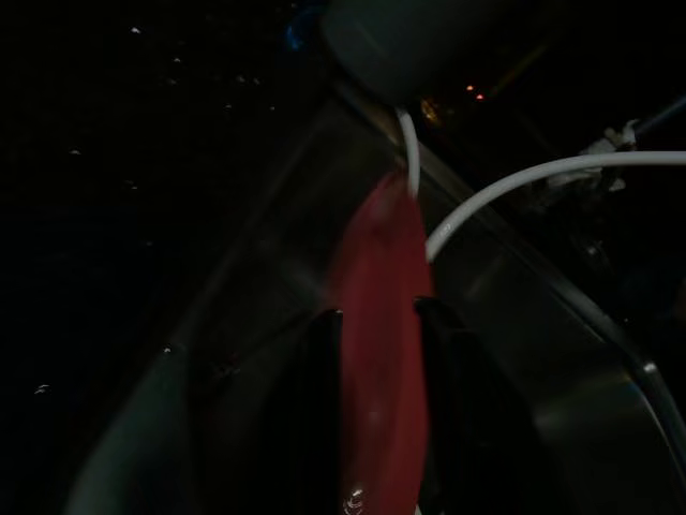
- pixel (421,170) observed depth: 40.6 centimeters
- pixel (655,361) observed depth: 49.7 centimeters
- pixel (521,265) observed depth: 44.9 centimeters
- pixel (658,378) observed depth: 48.4 centimeters
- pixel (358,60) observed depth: 35.4 centimeters
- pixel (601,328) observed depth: 47.8 centimeters
